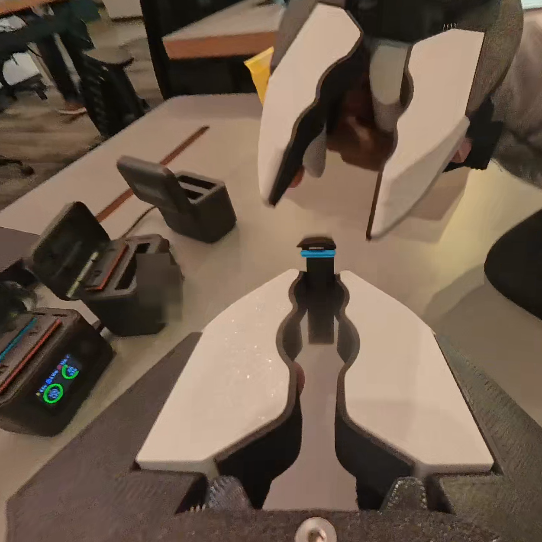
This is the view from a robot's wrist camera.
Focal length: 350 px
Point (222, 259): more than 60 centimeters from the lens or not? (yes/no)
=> no
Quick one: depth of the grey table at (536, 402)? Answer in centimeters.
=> about 18.8 centimeters
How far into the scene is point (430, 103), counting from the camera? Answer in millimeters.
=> about 131 millimeters
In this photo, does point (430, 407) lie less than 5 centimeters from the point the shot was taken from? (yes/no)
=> no
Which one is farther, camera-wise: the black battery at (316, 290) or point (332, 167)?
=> point (332, 167)
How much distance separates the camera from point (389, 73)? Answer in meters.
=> about 0.176 meters
